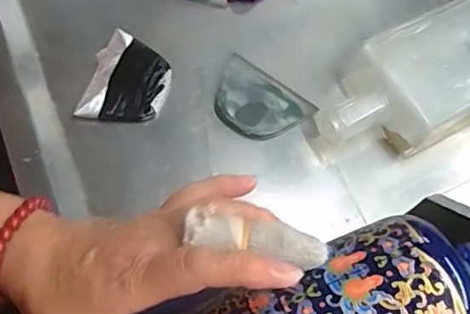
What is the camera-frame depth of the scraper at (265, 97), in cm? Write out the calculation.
Edges: (226, 62), (310, 118)
Real size across the view ≈ 8.2 cm
Size in the image = √((310 - 226)² + (118 - 62)²) = 101 px
Focal length ≈ 540 px
Distance = focal length × real size / size in the image = 540 × 8.2 / 101 = 43.8 cm
